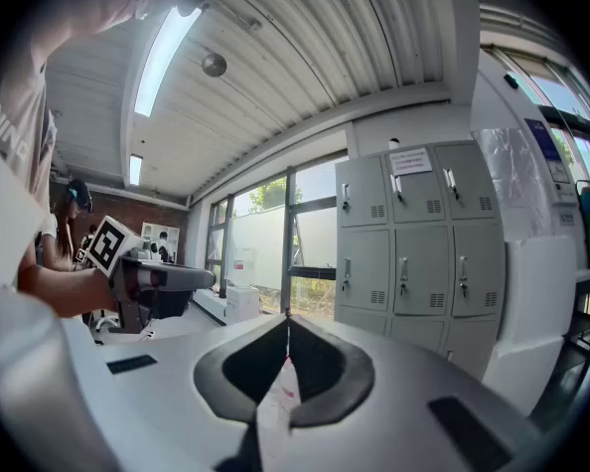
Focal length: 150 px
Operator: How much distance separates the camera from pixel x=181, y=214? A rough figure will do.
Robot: about 3.8 metres
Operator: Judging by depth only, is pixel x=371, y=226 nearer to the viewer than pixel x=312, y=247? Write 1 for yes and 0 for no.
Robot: 1
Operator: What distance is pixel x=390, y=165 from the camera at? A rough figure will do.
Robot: about 0.7 metres
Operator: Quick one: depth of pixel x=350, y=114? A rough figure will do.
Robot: about 1.3 metres
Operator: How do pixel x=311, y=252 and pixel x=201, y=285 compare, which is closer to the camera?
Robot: pixel x=201, y=285
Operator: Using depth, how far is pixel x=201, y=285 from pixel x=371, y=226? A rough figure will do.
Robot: about 0.8 metres
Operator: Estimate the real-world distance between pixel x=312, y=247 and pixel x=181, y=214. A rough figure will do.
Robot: about 4.2 metres
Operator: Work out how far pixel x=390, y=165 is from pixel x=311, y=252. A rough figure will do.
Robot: about 1.4 metres
